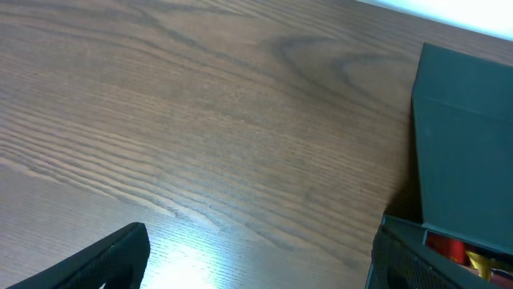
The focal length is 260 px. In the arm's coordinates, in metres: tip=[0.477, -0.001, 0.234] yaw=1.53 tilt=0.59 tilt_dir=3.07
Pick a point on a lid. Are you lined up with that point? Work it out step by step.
Lid: at (462, 97)
Where the gripper would land: (252, 196)
Offset right in the image ~ 0.282 m
Offset up in the image ~ 0.134 m
Image right, in the arm's axes = (cos(yaw), sin(yaw)) = (cos(1.53), sin(1.53)) = (0.041, 0.999)
Image up, in the arm's axes = (-sin(yaw), cos(yaw)) = (-0.999, 0.041)
Move = offset right * image right + offset up * image up = 0.282 * (0.041, 0.999) + 0.134 * (-0.999, 0.041) = (-0.122, 0.287) m
Goal = tip + move = (0.477, -0.001) + (-0.122, 0.287) = (0.355, 0.286) m
Distance to move = sqrt((-0.122)**2 + 0.287**2) = 0.312 m
Lined up (within 0.02 m)? 0.312 >= 0.02, so no
